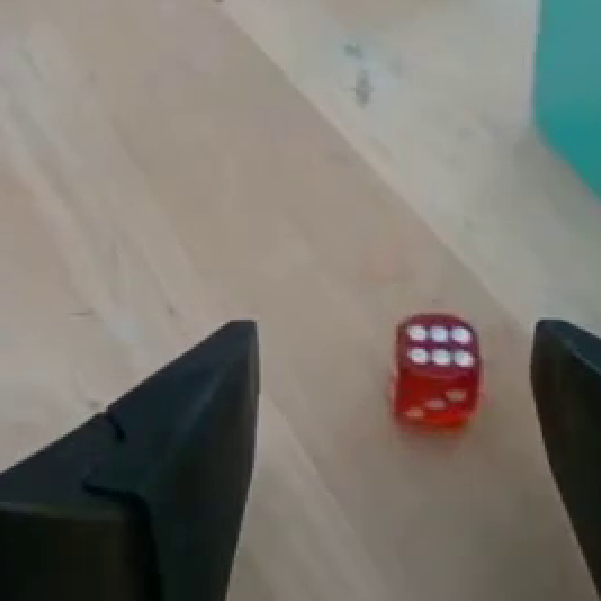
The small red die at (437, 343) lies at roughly 4.7 inches from the camera.
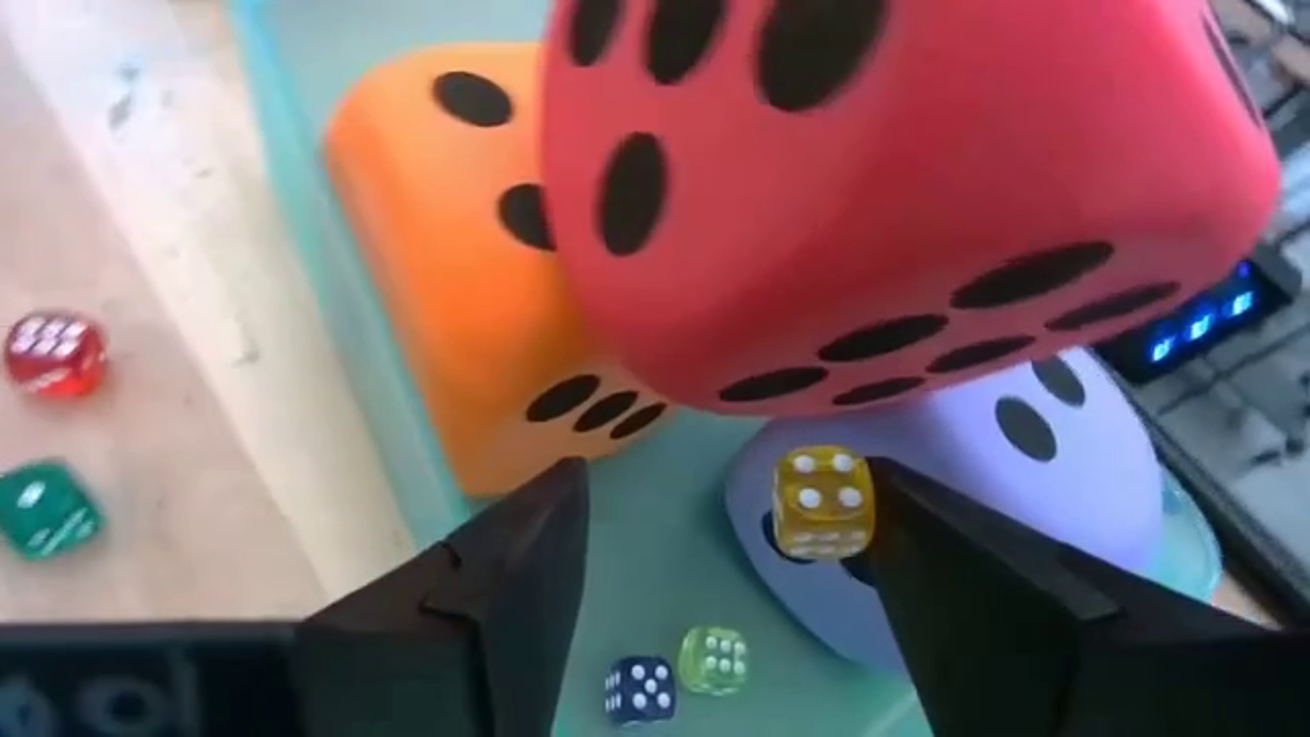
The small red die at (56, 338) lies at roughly 5.6 inches from the camera.
